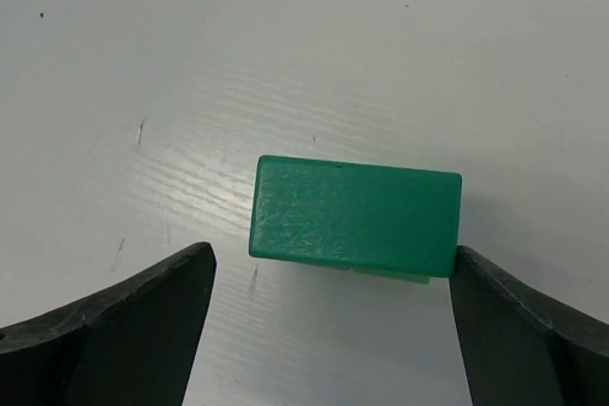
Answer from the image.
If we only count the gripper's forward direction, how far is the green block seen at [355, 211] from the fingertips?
Around 0.2 inches
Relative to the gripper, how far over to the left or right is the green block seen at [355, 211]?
0.3 inches right
